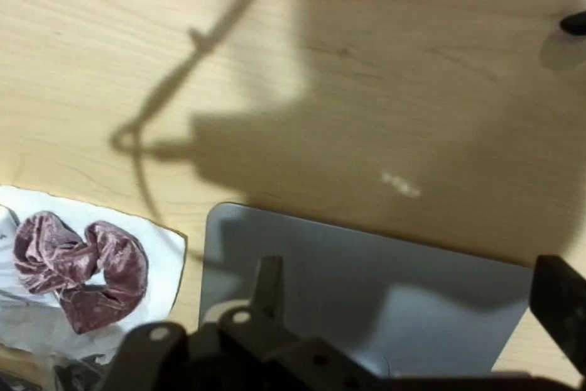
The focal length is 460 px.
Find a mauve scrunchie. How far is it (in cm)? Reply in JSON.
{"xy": [58, 259], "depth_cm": 32.6}
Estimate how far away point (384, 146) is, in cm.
29.3
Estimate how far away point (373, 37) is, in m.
0.259
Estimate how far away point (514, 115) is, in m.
0.276
